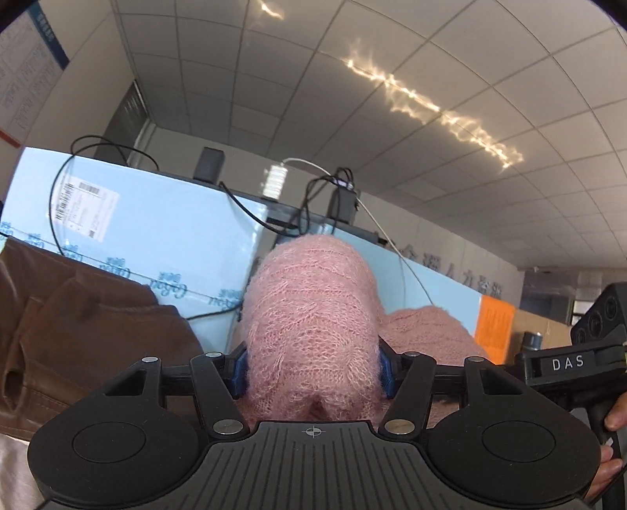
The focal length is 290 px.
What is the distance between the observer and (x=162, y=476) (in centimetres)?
4.0

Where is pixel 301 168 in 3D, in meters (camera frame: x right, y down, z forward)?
(-0.209, -1.531, 4.244)

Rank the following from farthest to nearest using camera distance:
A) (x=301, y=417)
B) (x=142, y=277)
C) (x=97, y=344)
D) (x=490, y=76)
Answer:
(x=490, y=76) > (x=142, y=277) > (x=97, y=344) > (x=301, y=417)

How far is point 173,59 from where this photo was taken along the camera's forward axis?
2057 mm

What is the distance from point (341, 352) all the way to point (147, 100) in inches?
164.08

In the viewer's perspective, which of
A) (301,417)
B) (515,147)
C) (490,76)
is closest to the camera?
(301,417)

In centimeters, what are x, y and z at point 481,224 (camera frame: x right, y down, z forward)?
(273.0, -74.5, 421.9)

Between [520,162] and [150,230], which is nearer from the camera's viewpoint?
[150,230]

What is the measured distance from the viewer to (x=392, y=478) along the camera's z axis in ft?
0.143

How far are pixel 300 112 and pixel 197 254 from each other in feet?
9.501

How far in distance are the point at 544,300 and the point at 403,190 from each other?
4453 mm

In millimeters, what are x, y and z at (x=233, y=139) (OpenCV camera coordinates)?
(-1149, -1846, 3722)

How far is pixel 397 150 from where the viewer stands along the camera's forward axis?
9.931 feet

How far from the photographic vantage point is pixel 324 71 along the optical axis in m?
2.041

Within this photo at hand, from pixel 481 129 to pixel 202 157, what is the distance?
102.74 inches

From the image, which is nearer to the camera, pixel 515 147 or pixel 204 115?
pixel 515 147

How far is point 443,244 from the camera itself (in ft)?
16.115

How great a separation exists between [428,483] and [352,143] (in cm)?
348.0

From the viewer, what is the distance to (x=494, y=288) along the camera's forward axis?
5289mm

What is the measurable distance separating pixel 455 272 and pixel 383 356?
5507mm

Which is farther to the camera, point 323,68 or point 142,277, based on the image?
point 323,68

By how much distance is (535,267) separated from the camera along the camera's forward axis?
204.19 inches

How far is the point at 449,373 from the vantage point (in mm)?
91
